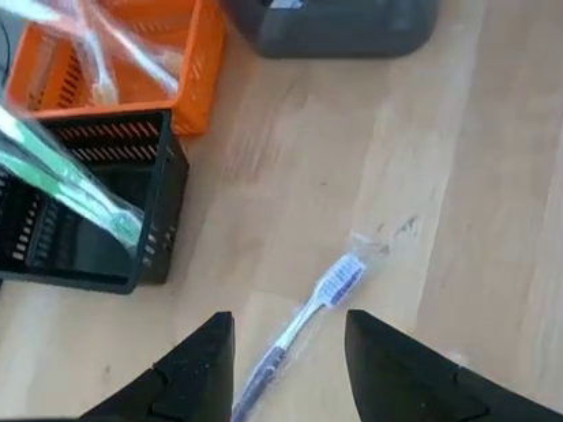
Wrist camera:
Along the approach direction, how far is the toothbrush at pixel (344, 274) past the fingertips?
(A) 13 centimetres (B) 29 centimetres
(A)
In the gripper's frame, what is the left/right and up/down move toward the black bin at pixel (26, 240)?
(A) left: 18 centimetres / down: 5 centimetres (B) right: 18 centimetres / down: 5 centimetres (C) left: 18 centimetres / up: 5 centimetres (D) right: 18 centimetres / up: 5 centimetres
(A)
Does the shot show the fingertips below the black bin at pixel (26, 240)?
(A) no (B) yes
(B)
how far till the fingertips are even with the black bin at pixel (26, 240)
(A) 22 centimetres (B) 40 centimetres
(A)
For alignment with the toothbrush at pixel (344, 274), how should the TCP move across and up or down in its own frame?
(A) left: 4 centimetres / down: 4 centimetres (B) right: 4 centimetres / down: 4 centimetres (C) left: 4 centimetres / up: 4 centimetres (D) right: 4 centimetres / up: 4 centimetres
(B)
